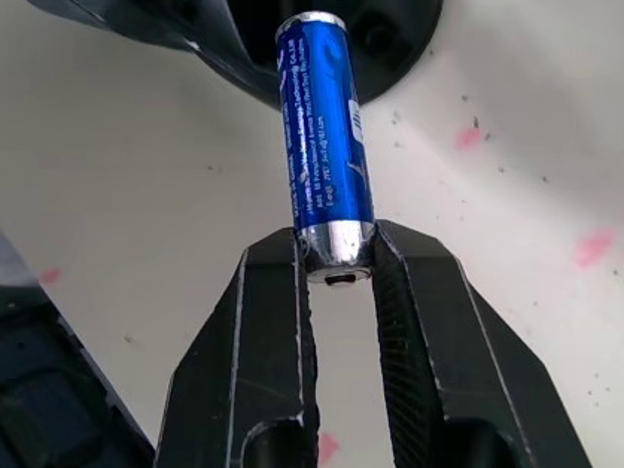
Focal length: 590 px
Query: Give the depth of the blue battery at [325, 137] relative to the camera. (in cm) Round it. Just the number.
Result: 10
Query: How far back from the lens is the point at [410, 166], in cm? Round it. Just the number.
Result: 14
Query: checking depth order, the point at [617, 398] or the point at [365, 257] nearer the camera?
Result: point at [365, 257]
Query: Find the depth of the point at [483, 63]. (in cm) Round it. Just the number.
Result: 13
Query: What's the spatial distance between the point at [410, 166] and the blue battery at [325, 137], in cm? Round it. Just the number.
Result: 5
